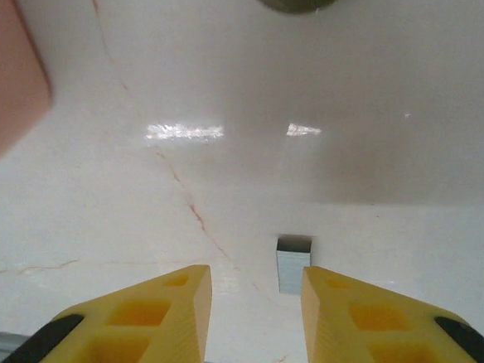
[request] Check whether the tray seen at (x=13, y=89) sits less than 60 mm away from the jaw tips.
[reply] nope
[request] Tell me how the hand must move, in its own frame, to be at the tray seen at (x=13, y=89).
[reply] left: 65 mm, up: 51 mm, forward: 17 mm
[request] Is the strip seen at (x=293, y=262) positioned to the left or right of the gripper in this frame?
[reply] right
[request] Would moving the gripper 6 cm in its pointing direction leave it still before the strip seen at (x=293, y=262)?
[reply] nope
